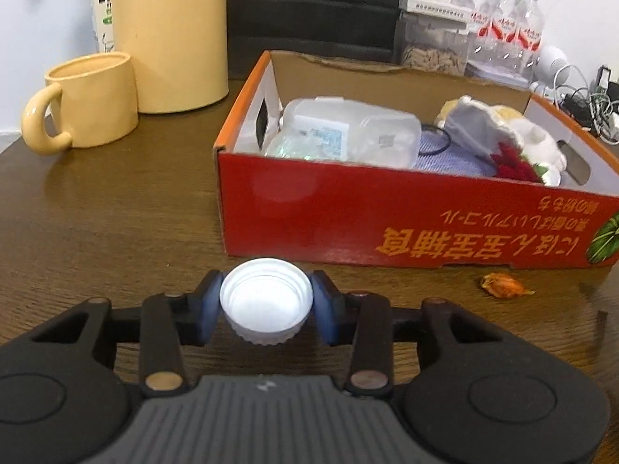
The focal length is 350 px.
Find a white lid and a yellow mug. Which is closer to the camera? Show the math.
White lid: at (266, 295), depth ≈ 13.6 cm
Yellow mug: at (91, 91), depth ≈ 29.3 cm
Depths: 13.6 < 29.3
Answer: white lid
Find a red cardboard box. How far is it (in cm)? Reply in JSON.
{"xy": [287, 208], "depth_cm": 17.7}
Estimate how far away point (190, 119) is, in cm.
37.7
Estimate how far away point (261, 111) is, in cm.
27.4
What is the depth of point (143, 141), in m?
0.332
